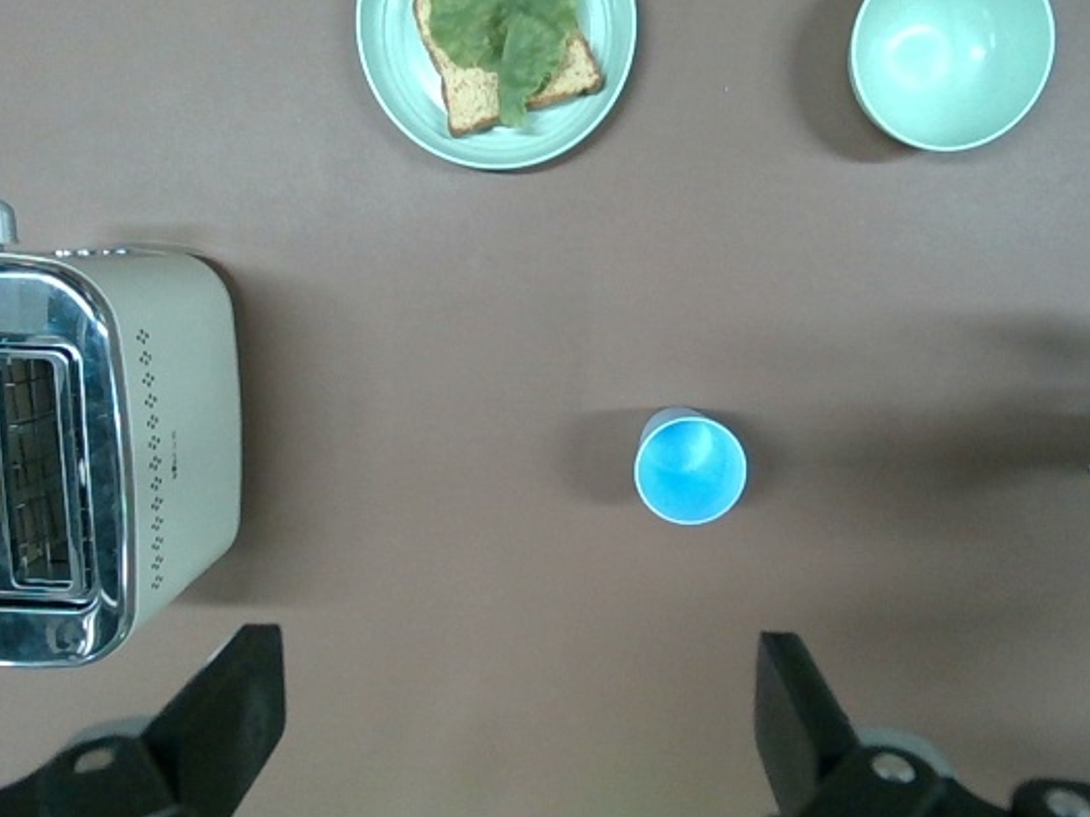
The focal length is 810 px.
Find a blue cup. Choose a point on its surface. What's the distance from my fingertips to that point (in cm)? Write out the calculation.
Where the fingertips would meet: pixel (521, 675), depth ≈ 16.4 cm
Blue cup: pixel (686, 461), depth ≈ 62.0 cm
Ahead = object depth - fingertip depth = 62.0 - 16.4 = 45.6 cm
Right of the fingertips ≈ 9.9 cm
Down from the fingertips ≈ 0.7 cm
Total distance = √(ahead² + right² + down²) = √(45.6² + 9.9² + 0.7²) = 46.7 cm
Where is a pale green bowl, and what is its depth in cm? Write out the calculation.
Position in the image: (954, 25)
Edges: (852, 45), (1053, 45)
Size in the image = 1053 - 852 = 201 px
True size ≈ 13.1 cm
Distance = focal length · true size / size in the image = 810 · 13.1 / 201 = 52.8 cm
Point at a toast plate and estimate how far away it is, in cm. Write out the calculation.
Position in the image: (396, 67)
Edges: (357, 21), (635, 21)
Size in the image = 635 - 357 = 278 px
True size ≈ 19.8 cm
Distance = focal length · true size / size in the image = 810 · 19.8 / 278 = 57.7 cm
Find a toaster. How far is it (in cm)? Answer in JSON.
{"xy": [94, 361], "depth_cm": 45.3}
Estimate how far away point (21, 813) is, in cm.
10.2
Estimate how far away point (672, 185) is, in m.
0.606
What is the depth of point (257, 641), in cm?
14.4
